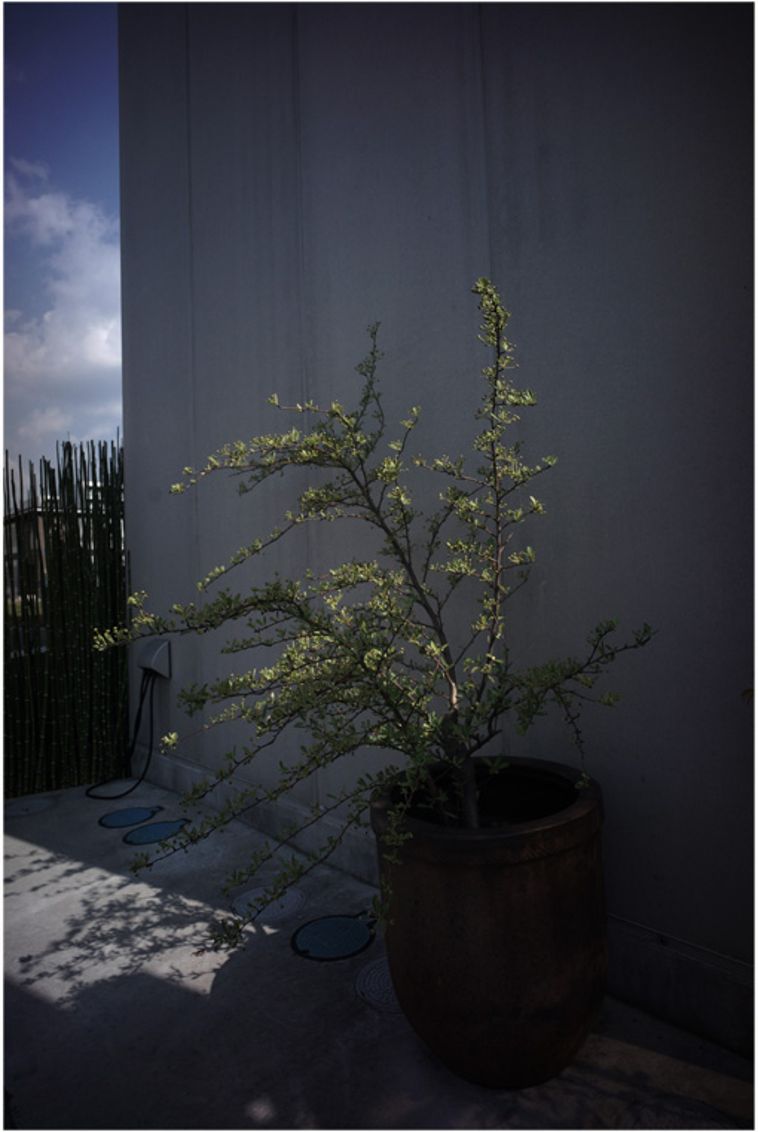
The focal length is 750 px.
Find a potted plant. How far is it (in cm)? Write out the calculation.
Position in the image: (418, 707)
Opposite edges: (370, 327), (519, 1082)
Size in the image = √((519 - 370)² + (1082 - 327)²) = 770 px
Real size ≈ 156.9 cm
Depth = focal length × real size / size in the image = 750 × 156.9 / 770 = 152.8 cm
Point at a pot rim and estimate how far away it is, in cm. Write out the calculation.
Position in the image: (516, 831)
Opposite edges: (376, 828), (602, 801)
Size in the image = √((602 - 376)² + (828 - 801)²) = 228 px
Real size ≈ 42.8 cm
Depth = focal length × real size / size in the image = 750 × 42.8 / 228 = 140.8 cm
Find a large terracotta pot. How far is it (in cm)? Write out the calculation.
Position in the image: (503, 926)
Opposite edges: (488, 1083), (517, 759)
Size in the image = √((517 - 488)² + (1083 - 759)²) = 325 px
Real size ≈ 60.5 cm
Depth = focal length × real size / size in the image = 750 × 60.5 / 325 = 139.6 cm
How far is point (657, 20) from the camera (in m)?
1.640
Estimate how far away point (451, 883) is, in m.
1.385
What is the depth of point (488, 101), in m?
1.996
